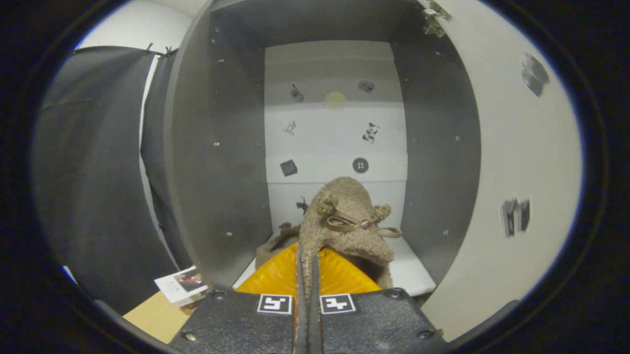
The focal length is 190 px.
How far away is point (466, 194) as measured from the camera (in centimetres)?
20.7

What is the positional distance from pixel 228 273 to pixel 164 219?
0.81m

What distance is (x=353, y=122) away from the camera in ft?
1.49

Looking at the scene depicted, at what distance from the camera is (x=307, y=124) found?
0.47m

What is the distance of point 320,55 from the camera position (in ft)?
1.42

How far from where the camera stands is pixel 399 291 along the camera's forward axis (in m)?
0.07

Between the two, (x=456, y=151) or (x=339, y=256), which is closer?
(x=339, y=256)

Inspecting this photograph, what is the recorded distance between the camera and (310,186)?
487 millimetres

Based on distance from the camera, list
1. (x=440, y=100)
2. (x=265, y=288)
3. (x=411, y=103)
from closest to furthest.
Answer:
1. (x=265, y=288)
2. (x=440, y=100)
3. (x=411, y=103)

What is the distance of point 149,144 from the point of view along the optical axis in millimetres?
705

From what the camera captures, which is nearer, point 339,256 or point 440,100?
point 339,256

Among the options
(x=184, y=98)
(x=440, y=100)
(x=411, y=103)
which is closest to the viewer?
(x=184, y=98)

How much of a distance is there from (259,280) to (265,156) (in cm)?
43.0

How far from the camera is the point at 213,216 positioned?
0.836 feet

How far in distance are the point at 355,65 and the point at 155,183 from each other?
1.06m

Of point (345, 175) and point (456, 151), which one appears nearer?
point (456, 151)

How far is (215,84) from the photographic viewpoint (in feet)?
0.81

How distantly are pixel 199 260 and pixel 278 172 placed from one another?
0.33 m

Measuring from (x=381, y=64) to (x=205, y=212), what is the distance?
577 millimetres

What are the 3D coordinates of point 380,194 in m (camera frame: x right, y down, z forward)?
(0.169, 0.053, 0.471)

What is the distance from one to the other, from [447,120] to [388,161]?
0.22 metres

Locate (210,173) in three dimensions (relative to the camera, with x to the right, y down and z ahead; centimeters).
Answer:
(-15.6, -0.6, 25.4)

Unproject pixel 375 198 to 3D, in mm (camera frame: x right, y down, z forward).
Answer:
(157, 64, 473)
